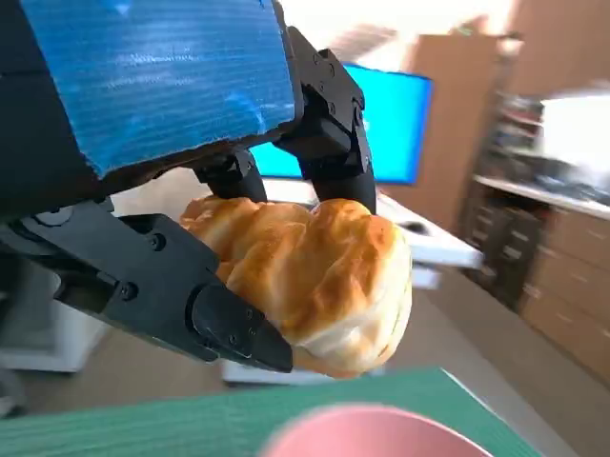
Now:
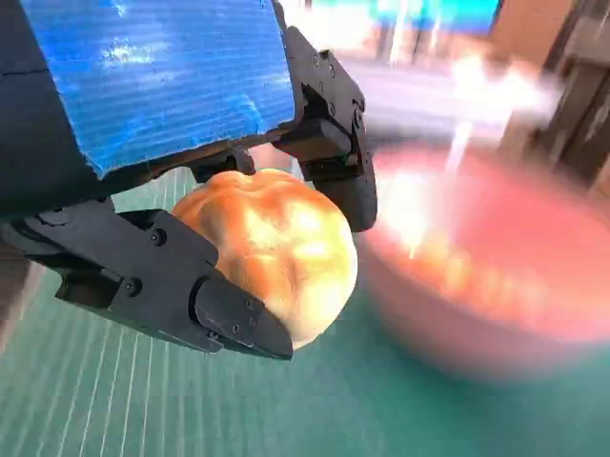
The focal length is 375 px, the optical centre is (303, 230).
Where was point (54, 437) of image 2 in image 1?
out of view
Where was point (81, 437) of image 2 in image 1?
out of view
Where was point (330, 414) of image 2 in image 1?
out of view
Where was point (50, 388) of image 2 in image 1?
out of view
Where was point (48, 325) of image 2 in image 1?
out of view
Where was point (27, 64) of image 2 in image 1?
on the gripper
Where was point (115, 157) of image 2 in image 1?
on the gripper
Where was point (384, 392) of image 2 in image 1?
out of view
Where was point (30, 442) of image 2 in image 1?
out of view
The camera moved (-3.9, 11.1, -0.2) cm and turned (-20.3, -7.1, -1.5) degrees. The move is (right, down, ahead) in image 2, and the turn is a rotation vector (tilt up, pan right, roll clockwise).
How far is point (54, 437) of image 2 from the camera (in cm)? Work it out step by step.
Match in image 1: out of view, so can't triangulate
Depth by eye ≈ 18.1 cm
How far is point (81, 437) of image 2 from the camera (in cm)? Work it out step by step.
Match in image 1: out of view, so can't triangulate
Depth by eye ≈ 18.3 cm
